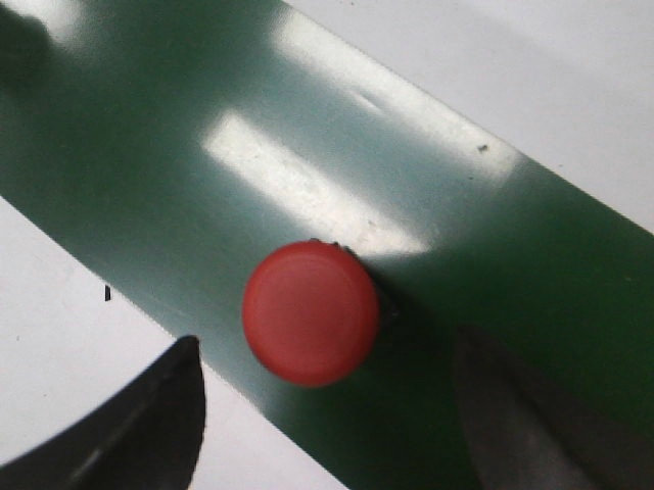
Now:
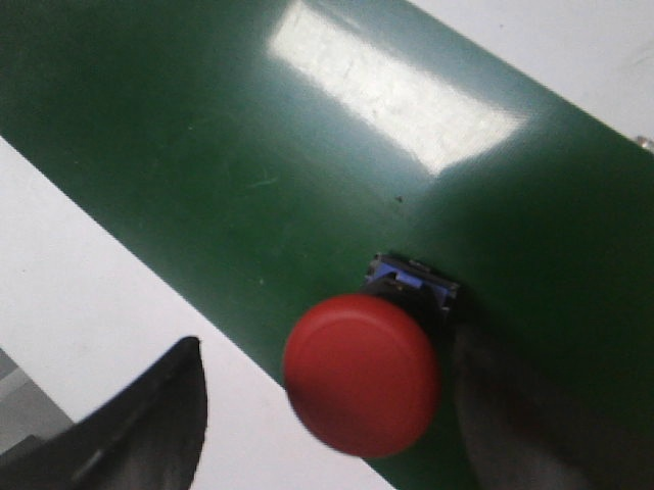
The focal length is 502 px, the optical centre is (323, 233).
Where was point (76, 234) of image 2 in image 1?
[116, 353]
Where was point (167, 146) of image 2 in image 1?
hidden
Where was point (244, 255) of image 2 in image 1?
[364, 392]
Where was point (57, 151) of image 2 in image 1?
[152, 279]
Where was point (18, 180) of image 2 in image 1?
[51, 294]
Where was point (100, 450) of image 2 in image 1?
on the gripper
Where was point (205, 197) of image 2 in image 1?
hidden
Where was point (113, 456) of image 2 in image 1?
on the gripper
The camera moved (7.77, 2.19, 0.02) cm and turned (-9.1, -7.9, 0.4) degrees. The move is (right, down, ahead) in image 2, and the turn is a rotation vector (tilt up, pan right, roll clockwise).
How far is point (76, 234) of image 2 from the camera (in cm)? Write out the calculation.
Match in image 1: (116, 353)
Lens distortion: small
Corrected for the turn = (116, 353) rotated by (9.1, 7.9, -0.4) degrees = (198, 269)
Disparity in x = 198 - 76 = 122 px
Pixels from centre = 198 - 323 = -125 px
Depth = (focal length · move right - pixels from centre · move ahead) / disparity = (502 · 7.77 - (-125) · 0.02) / 122 = (3900.54 - (-2.5)) / 122 = 3903.04 / 122 = 32.0 cm
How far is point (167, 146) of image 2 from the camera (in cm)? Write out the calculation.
Match in image 1: hidden, so can't triangulate
Depth ≈ 21.4 cm
